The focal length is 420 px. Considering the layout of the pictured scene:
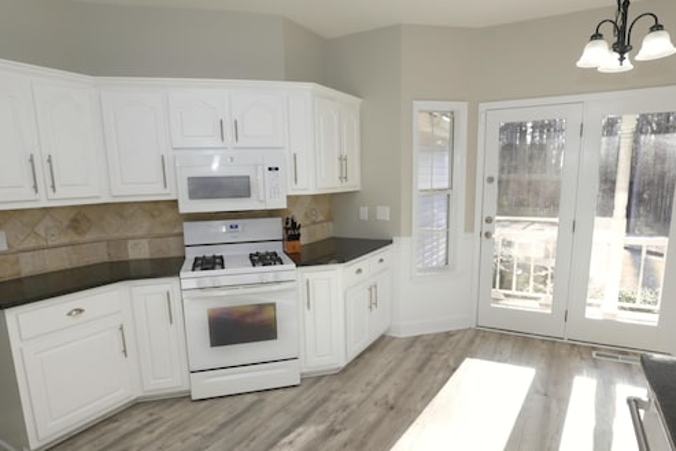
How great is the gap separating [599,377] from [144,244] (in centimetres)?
368

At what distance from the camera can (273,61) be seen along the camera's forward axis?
3.59 meters

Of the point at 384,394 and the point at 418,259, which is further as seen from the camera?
the point at 418,259

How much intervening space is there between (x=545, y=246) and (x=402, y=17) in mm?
2366

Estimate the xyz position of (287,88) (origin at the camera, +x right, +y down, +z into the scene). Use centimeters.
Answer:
(-38, -104, 328)

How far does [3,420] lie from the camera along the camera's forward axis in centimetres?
247

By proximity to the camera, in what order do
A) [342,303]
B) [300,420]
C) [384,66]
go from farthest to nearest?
[384,66] > [342,303] > [300,420]

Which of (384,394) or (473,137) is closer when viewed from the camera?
(384,394)

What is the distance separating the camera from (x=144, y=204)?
11.0 ft

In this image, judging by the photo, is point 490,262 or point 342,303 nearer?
point 342,303

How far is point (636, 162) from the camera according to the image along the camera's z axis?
3375 millimetres

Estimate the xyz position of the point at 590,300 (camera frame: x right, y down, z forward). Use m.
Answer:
(2.24, 0.67, 3.62)

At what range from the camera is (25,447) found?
7.77 ft

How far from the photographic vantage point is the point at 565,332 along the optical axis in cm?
374

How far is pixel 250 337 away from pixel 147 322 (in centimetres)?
69

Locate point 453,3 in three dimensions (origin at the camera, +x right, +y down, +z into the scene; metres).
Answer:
(0.90, -1.72, 3.34)

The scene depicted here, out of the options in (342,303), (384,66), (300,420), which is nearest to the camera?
(300,420)

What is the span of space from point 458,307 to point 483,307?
24 centimetres

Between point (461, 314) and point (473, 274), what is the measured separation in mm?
423

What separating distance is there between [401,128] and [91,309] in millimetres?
2805

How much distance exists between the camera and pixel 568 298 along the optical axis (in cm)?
370

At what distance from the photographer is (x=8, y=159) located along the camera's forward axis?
8.25 feet

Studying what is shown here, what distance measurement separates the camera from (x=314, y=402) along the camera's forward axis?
9.43 ft
